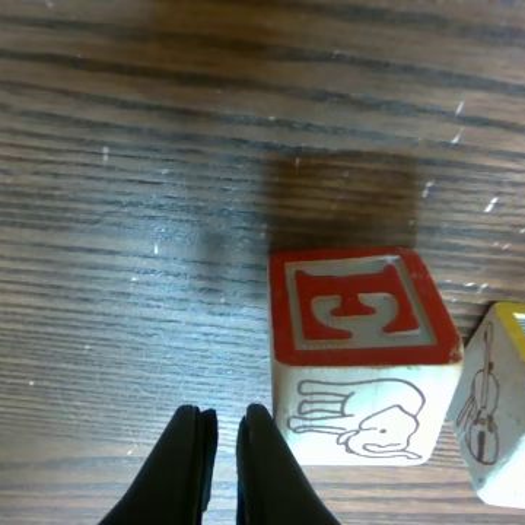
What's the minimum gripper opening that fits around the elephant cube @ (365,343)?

The breadth of the elephant cube @ (365,343) is about 0.031 m.

